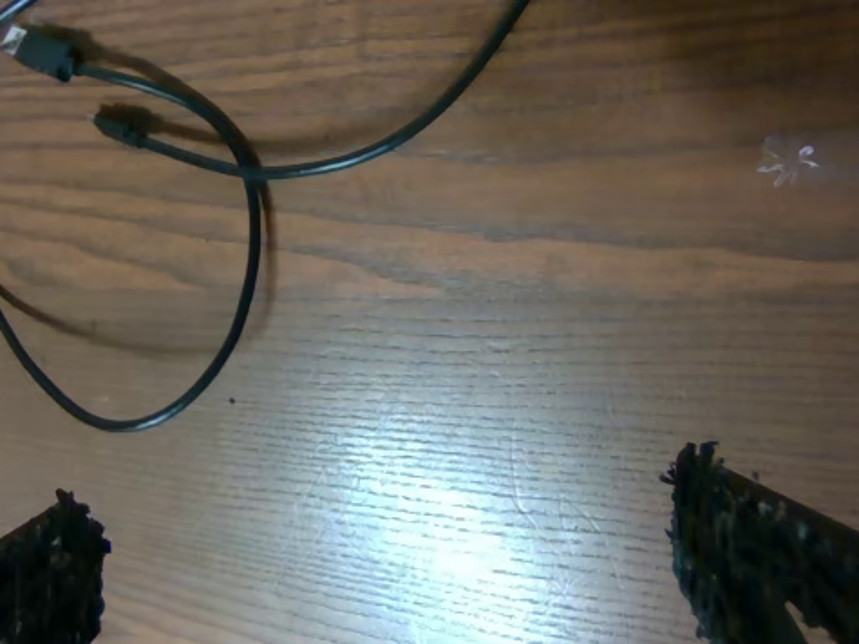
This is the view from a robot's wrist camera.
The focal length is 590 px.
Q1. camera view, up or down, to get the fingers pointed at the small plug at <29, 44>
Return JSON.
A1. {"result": "up"}

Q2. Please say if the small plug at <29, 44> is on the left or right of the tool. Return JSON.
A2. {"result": "left"}

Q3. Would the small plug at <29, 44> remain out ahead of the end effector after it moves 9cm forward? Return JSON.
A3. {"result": true}

